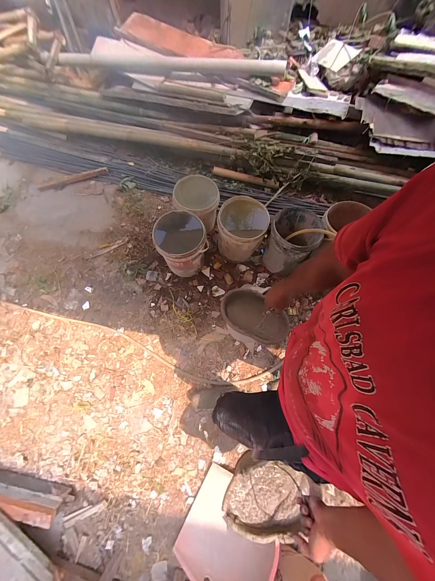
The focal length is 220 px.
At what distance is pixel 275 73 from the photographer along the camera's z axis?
1877mm

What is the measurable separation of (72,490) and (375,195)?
2781mm

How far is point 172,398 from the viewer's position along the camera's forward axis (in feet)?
4.192

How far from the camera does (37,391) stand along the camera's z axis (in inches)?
49.91

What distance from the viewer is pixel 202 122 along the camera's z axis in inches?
69.53

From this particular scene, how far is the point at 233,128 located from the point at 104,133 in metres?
1.025

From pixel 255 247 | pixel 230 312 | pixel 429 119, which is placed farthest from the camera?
pixel 429 119

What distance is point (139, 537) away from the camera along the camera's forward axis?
1.035m

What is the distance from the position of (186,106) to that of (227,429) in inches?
85.75

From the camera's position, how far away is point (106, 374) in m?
1.314

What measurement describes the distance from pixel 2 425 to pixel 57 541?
64.0cm

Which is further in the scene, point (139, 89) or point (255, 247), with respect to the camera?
point (139, 89)

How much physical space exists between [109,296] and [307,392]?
1430 mm

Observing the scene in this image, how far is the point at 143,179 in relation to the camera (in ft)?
5.765

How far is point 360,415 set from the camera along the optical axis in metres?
0.247

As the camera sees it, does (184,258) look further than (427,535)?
Yes

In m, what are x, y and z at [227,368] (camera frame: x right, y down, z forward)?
(0.063, 0.480, 1.347)

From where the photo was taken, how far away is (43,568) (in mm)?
876

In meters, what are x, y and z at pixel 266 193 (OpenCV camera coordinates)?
(0.396, -0.788, 1.775)

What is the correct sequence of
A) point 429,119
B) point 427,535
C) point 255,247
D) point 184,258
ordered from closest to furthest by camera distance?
point 427,535 < point 184,258 < point 255,247 < point 429,119

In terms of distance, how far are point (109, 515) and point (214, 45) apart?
333.9 cm

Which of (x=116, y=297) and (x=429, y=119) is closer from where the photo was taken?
(x=116, y=297)

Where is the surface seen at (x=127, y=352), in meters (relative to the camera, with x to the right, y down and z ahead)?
(-0.562, 0.388, 1.360)
